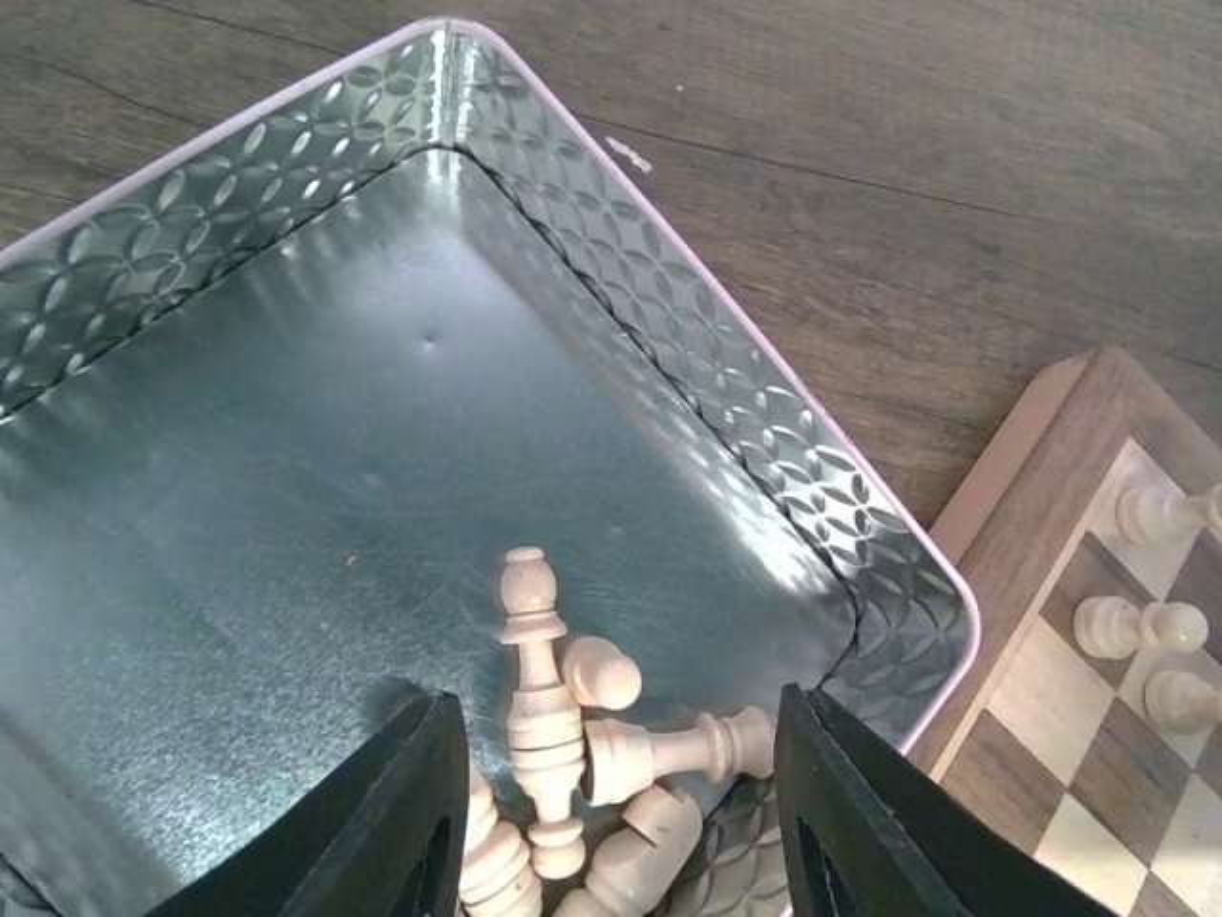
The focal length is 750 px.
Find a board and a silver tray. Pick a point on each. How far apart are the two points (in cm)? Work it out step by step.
Board: pixel (1051, 749), depth ≈ 18.4 cm
Silver tray: pixel (379, 339), depth ≈ 17.8 cm
Offset across the image ≈ 19.3 cm
Depth offset = 18.4 - 17.8 = 0.6 cm
Distance = √(offset across the image² + depth offset²) = √(19.3² + 0.6²) = 19.3 cm
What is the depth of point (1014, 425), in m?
0.22
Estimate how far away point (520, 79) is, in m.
0.15
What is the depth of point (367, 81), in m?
0.15
